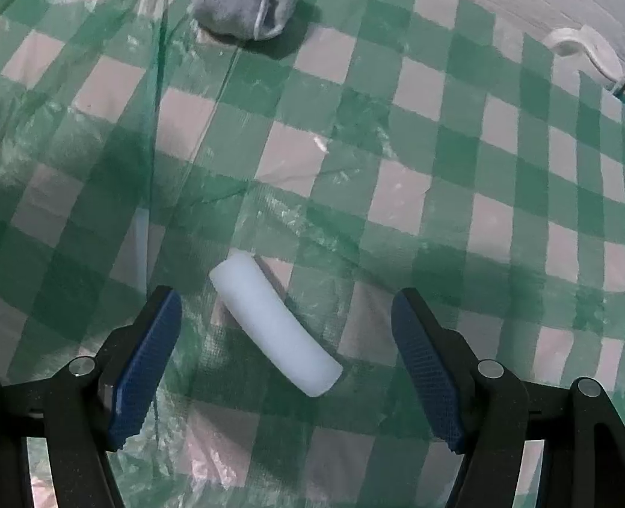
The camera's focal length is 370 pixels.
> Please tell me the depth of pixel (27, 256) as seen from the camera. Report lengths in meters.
0.136 meters
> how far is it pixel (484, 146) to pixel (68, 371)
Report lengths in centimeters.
22.3 centimeters
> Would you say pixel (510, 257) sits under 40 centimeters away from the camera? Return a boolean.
true
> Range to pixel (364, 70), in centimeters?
18.9 centimeters
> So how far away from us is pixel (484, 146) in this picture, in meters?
0.198 meters
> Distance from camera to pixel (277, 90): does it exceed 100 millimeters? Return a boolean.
true
